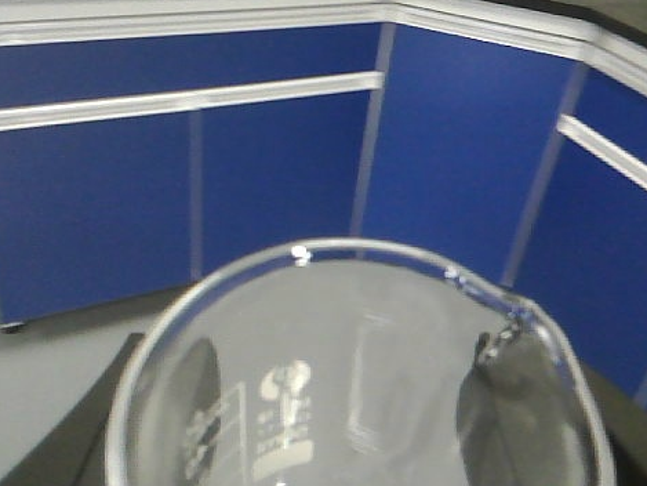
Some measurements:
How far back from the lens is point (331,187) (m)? 1.537 metres
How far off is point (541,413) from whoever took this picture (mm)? 95 millimetres
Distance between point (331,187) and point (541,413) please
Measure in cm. 145.0 centimetres
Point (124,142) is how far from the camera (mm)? 1265 millimetres
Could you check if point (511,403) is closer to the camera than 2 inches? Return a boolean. false
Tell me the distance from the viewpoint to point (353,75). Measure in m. 1.385 metres
